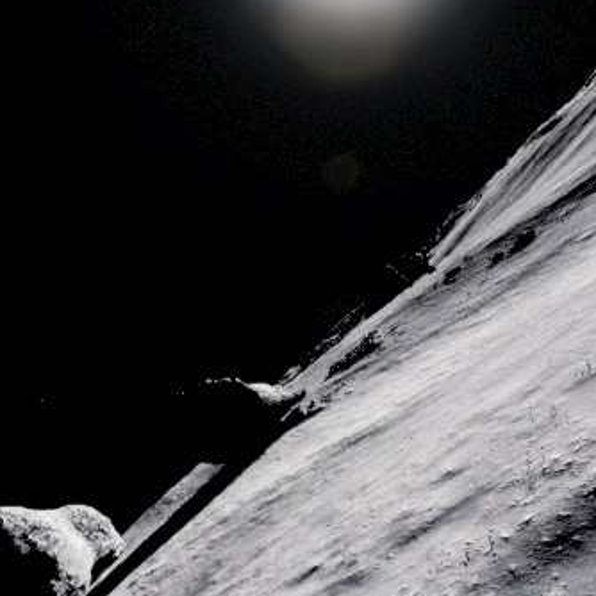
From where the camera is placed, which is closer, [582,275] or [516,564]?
[516,564]

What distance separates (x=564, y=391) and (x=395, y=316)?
44.3 m

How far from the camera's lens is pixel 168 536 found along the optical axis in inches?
1137

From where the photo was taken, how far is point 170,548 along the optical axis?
83.1ft

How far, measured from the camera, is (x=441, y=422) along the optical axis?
38.8ft

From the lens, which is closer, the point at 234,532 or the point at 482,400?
the point at 482,400

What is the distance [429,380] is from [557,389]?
44.4 ft

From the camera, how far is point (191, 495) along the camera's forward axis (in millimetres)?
38409

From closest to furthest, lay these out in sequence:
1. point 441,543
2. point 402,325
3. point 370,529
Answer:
point 441,543 → point 370,529 → point 402,325

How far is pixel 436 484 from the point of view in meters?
8.17

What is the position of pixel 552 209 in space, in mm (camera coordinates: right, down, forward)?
(22234, -7757, 47675)

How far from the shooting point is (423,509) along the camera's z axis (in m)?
7.67

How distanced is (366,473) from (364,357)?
1208 inches

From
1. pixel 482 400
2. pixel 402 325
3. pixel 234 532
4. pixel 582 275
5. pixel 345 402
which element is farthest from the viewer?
pixel 402 325

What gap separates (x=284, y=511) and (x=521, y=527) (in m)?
11.2

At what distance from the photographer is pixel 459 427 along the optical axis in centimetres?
1007

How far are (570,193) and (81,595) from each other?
149 ft

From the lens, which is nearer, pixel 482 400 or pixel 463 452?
pixel 463 452

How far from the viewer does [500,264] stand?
43.2 metres

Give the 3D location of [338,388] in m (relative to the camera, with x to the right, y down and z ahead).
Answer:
(2.73, 5.67, 37.72)

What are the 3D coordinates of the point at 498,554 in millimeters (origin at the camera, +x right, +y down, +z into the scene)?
(1852, 2311, 5368)

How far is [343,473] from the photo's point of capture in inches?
587

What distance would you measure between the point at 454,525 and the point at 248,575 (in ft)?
20.0
